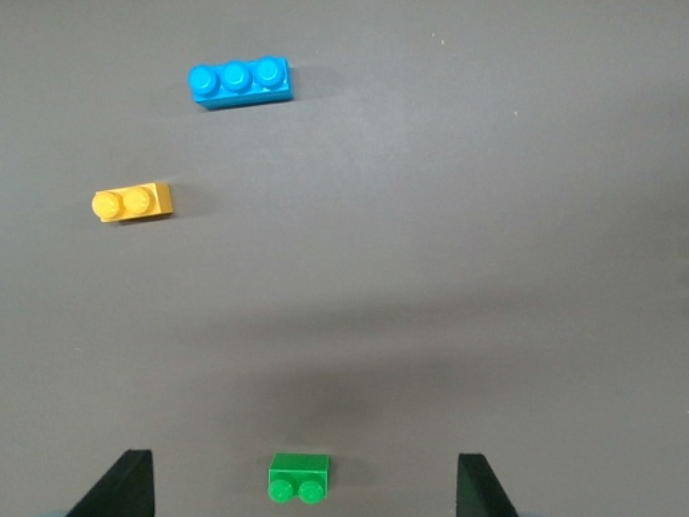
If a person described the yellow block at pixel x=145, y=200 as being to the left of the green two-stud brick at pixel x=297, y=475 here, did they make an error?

No

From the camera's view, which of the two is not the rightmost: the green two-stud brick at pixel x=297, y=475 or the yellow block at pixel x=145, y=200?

The yellow block

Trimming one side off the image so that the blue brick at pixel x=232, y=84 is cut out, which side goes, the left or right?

Left

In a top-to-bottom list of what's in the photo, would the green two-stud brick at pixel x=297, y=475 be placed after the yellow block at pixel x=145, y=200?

Yes

